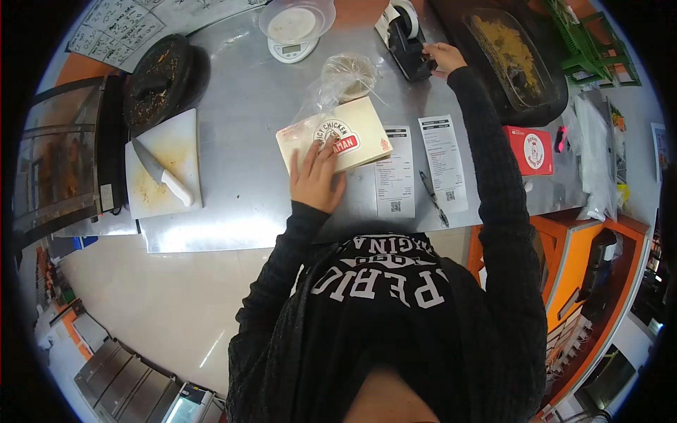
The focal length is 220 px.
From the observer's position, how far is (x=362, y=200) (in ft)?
1.433

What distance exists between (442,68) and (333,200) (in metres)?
0.292

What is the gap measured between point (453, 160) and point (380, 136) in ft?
0.605

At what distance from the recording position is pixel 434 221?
445mm

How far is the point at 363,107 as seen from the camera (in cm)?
34.0

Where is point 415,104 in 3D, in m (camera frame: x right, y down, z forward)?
(0.170, -0.273, 0.453)

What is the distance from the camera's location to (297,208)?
361 mm

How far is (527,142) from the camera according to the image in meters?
0.340

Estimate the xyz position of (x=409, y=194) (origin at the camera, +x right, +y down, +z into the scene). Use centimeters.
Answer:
(13.3, -4.7, 43.2)

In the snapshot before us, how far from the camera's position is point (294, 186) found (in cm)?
34.0

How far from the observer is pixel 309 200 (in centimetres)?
33.6

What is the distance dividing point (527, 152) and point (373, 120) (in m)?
0.367

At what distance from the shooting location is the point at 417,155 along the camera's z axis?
41.7cm

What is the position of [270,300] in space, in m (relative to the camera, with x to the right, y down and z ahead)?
(-0.119, 0.132, 0.312)

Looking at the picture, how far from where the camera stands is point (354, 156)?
35.0 cm
